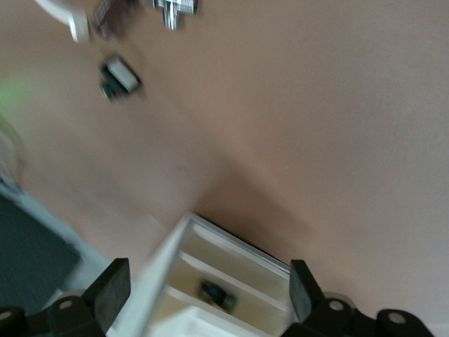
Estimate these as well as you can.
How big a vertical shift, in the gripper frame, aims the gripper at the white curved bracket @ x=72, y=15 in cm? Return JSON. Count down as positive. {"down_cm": -24.1}
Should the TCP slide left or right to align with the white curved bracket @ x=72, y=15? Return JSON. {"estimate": "left"}
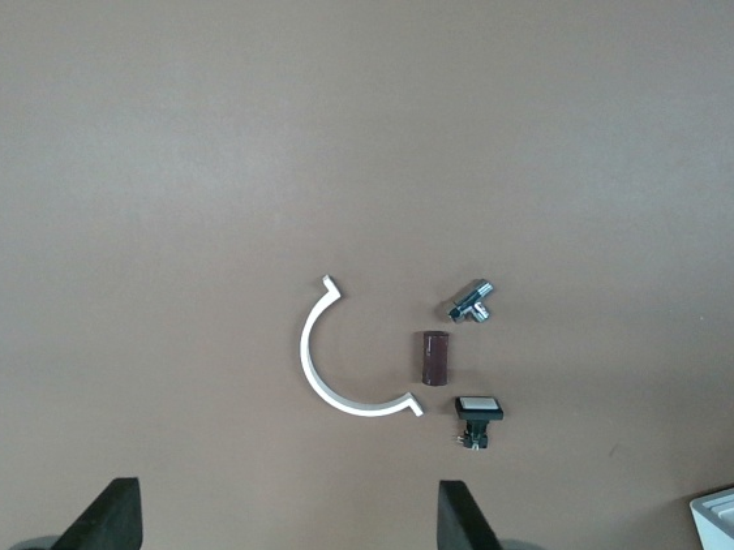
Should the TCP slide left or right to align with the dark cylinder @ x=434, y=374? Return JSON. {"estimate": "right"}
